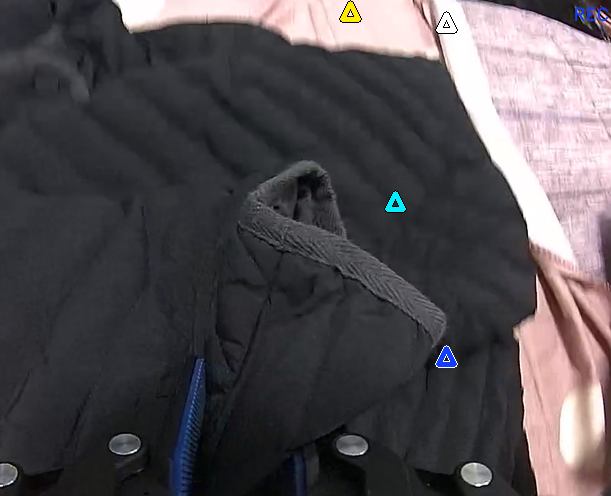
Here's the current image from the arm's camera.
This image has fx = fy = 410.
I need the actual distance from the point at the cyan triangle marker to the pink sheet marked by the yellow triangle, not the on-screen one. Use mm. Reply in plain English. Measured point to point, the point at the cyan triangle marker and the pink sheet marked by the yellow triangle are 246 millimetres apart.
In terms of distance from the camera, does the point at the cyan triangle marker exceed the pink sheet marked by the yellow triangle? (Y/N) N.
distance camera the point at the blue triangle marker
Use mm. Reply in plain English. Relative to the camera, the point at the blue triangle marker sits at a depth of 175 millimetres.
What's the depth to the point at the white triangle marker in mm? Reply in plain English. The point at the white triangle marker appears at a camera distance of 355 millimetres.
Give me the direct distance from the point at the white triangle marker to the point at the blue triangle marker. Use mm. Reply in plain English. A straight line from the point at the white triangle marker to the point at the blue triangle marker would be 339 millimetres long.
